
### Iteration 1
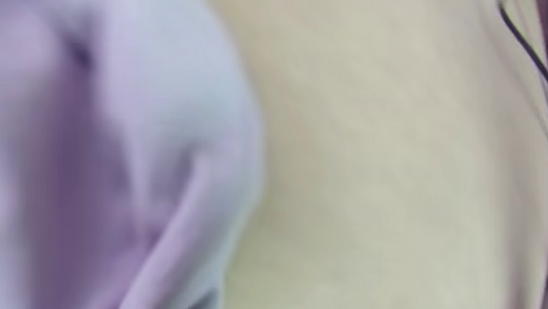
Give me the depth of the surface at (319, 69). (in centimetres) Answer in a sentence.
Along the camera's viewing axis, the surface at (319, 69) is 17.5 cm out.
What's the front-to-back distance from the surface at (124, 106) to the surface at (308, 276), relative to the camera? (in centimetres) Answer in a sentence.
The additional distance from the camera to the surface at (308, 276), beyond the surface at (124, 106), is 2.2 cm.
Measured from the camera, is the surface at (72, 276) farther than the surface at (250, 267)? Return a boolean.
False
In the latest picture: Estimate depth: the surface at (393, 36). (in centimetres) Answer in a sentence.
The distance between the lens and the surface at (393, 36) is 20.7 cm.

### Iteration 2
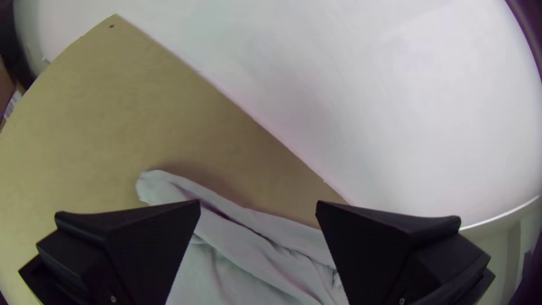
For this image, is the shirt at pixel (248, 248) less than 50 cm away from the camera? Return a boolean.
True
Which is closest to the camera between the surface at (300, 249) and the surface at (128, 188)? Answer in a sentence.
The surface at (300, 249) and the surface at (128, 188) differ in depth, and the closer of them is the surface at (128, 188).

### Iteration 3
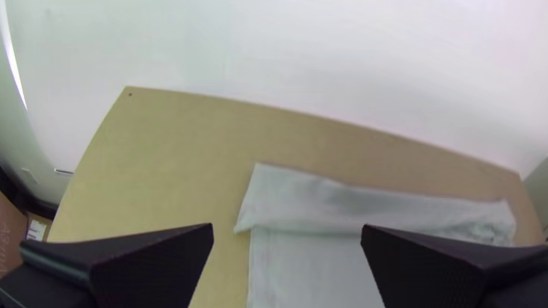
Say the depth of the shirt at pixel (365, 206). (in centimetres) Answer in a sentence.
The z-distance from the camera to the shirt at pixel (365, 206) is 39.0 cm.
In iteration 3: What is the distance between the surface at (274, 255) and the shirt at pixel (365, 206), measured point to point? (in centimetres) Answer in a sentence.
The distance from the surface at (274, 255) to the shirt at pixel (365, 206) is 17.2 cm.
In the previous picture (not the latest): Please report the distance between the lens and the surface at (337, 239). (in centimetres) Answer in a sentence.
As far as I can tell, the surface at (337, 239) is 8.1 cm from the camera.
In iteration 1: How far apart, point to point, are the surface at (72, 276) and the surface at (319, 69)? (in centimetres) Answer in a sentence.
As the crow flies, the surface at (72, 276) to the surface at (319, 69) is 12.1 cm.
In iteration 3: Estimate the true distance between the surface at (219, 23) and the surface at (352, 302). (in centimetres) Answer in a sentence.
The Euclidean distance from the surface at (219, 23) to the surface at (352, 302) measures 46.0 cm.
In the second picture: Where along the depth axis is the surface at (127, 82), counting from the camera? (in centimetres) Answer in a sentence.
Relative to the camera, the surface at (127, 82) sits at a depth of 19.5 cm.
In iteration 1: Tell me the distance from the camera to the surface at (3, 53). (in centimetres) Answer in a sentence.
The distance between the lens and the surface at (3, 53) is 11.0 cm.
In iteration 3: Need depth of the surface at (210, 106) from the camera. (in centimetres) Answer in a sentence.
The camera is separated from the surface at (210, 106) by 46.2 cm.
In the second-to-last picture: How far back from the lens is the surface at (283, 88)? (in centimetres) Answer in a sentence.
The distance between the camera and the surface at (283, 88) comes out to 26.9 cm.
